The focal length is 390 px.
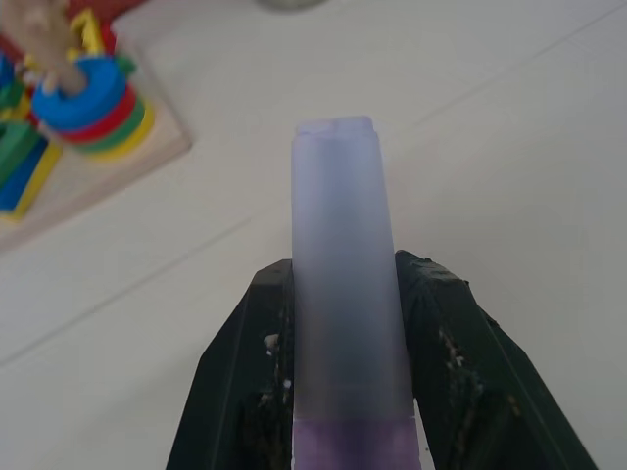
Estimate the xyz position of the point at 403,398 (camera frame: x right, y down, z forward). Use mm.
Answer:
(18, 32, 76)

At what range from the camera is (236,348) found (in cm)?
6.4

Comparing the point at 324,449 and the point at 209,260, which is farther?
the point at 209,260

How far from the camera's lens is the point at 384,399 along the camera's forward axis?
7.6 centimetres

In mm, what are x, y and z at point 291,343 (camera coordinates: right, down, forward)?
(-4, 21, 77)

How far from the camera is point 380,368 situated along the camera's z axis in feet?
0.254

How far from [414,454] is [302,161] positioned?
74mm

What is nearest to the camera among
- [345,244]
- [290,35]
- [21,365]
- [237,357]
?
[237,357]

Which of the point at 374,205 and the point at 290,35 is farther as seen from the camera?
the point at 290,35

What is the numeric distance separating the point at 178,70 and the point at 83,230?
0.141 metres

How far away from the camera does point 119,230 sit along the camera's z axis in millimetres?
224

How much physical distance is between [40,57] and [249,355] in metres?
0.219

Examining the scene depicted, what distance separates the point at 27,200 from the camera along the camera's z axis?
0.234 m

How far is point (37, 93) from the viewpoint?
217mm

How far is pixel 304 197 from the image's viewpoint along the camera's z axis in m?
0.100

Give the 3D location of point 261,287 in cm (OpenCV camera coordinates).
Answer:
(-1.0, 1.0, 7.8)

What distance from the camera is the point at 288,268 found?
0.089 metres

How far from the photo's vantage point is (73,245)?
226mm

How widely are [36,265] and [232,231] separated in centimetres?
12.3

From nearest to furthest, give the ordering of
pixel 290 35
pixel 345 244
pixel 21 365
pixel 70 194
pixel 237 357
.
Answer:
pixel 237 357 → pixel 345 244 → pixel 21 365 → pixel 70 194 → pixel 290 35

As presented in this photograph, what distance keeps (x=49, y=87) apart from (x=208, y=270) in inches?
5.37

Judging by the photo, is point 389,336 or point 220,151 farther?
point 220,151
